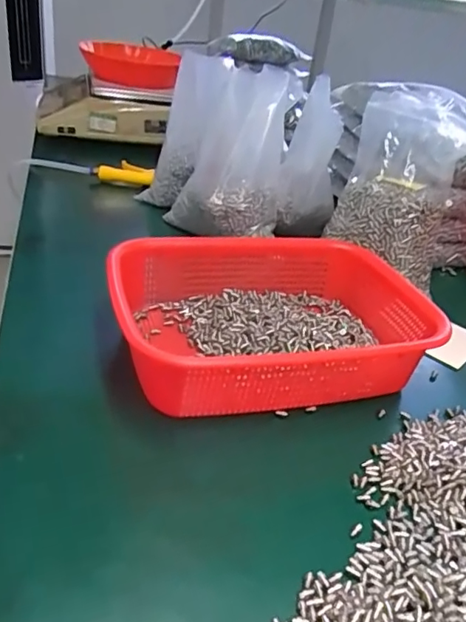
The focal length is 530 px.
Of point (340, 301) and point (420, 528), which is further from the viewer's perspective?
point (340, 301)

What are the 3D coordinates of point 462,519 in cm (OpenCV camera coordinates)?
(16.0, 14.5, 36.5)

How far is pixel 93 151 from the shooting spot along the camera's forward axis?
1.049 m

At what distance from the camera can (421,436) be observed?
430mm

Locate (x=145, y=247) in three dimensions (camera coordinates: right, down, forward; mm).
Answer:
(-88, -63, 529)

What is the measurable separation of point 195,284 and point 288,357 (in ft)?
0.663

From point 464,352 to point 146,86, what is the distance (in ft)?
2.611

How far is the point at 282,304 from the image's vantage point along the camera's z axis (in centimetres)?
56.8

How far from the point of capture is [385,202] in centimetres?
63.0

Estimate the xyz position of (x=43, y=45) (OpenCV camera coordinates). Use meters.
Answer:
(-0.605, -0.850, 1.697)

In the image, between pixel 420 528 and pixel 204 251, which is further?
pixel 204 251

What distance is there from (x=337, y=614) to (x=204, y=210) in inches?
19.31

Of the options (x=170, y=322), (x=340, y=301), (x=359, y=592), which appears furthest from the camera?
(x=340, y=301)

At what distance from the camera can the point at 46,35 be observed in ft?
5.221

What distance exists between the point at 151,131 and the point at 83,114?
0.129 m

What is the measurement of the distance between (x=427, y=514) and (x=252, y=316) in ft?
0.789

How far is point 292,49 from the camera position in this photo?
3.987 ft

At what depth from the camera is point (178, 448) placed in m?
0.403

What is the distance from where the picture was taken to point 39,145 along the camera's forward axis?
1063 millimetres

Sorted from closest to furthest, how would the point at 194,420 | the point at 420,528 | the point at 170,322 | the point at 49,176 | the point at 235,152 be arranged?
the point at 420,528
the point at 194,420
the point at 170,322
the point at 235,152
the point at 49,176

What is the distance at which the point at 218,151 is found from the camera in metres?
0.682

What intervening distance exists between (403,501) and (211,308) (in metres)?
0.259

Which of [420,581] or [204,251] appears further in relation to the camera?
[204,251]
